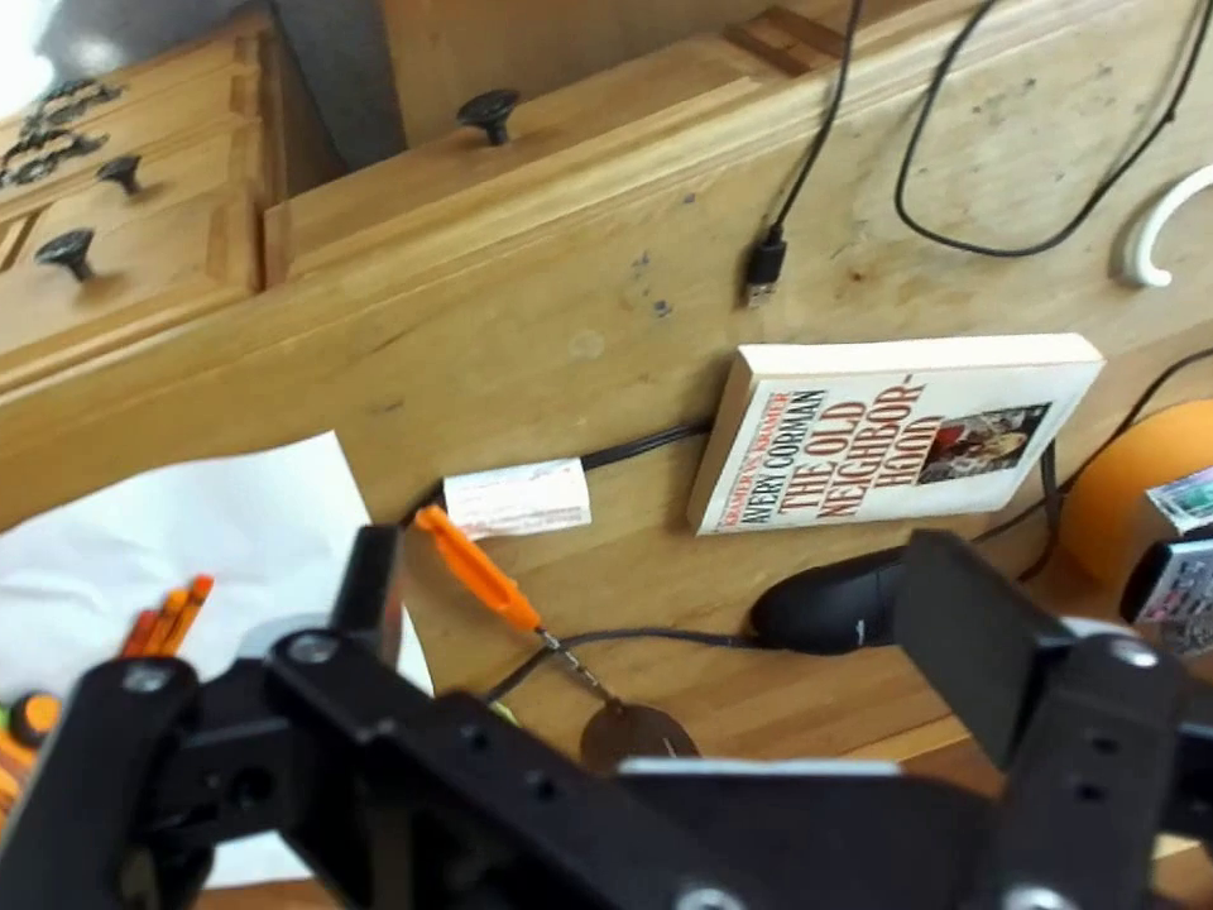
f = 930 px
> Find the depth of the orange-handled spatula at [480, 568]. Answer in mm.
Roughly 456 millimeters from the viewpoint.
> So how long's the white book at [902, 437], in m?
Maybe 0.180 meters.
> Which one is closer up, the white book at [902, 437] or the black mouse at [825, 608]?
The closer one is the white book.
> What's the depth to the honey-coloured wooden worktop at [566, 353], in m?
That's 0.411 meters.
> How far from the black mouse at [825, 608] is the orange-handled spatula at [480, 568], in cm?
Approximately 20.4 centimeters.
